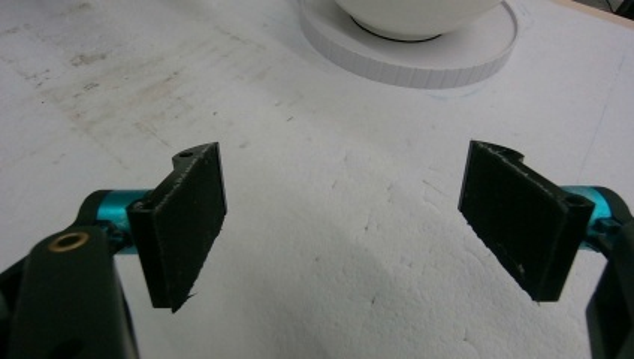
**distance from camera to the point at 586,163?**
Approximately 181 millimetres.

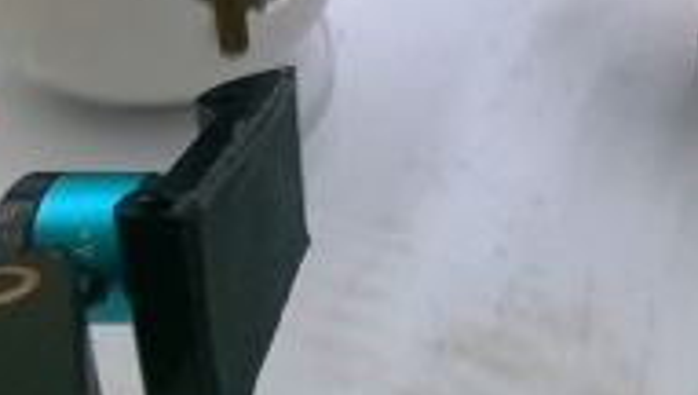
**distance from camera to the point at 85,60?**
Approximately 263 millimetres.

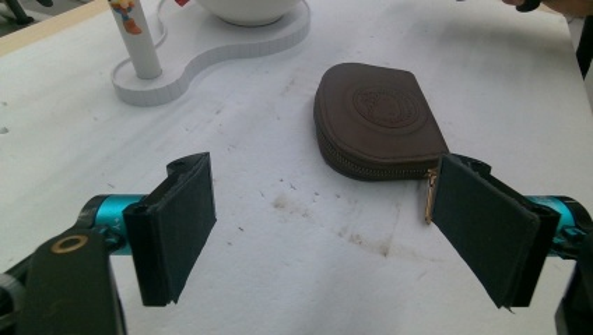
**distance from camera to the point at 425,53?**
Approximately 330 millimetres.

